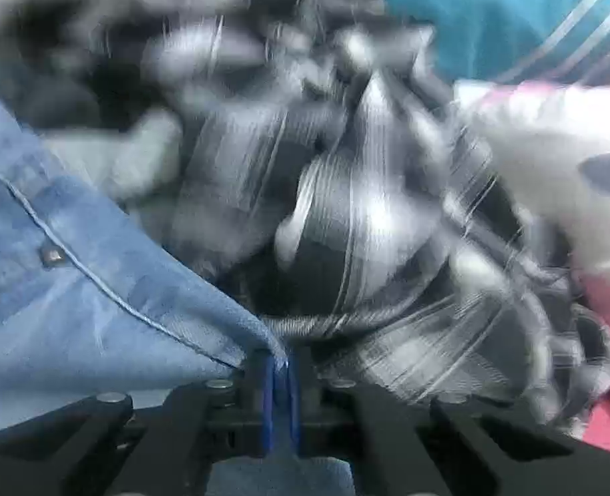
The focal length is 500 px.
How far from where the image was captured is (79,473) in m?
0.06

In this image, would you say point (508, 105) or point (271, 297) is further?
point (508, 105)

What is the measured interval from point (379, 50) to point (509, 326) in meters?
0.19

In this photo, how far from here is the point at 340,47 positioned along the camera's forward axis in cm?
27.6

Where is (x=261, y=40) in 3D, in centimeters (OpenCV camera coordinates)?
(-2.4, -12.0, 26.9)

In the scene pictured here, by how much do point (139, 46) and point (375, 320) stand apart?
0.639 ft

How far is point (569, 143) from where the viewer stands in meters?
0.28

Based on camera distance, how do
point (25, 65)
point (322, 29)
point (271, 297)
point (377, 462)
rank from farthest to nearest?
point (322, 29), point (25, 65), point (271, 297), point (377, 462)

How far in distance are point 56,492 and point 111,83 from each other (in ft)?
0.83

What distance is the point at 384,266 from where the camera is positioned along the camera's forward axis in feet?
0.64

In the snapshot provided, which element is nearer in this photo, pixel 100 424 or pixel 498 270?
pixel 100 424

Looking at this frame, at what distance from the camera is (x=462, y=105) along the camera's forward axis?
0.31 meters

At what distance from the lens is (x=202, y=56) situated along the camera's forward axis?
0.25 m

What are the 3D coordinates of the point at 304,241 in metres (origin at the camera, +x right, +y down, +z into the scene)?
(0.000, -0.003, 0.194)

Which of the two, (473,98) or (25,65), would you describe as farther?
(473,98)

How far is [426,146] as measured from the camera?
0.838 ft

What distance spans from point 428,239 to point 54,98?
0.22 metres

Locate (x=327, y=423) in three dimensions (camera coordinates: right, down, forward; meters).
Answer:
(0.004, 0.032, 0.087)

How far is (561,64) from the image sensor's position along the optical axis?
374mm

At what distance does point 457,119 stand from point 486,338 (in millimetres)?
155

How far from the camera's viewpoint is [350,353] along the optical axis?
0.19m

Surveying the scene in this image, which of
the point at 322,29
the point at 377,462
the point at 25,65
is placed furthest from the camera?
the point at 322,29

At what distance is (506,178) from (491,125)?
36 mm
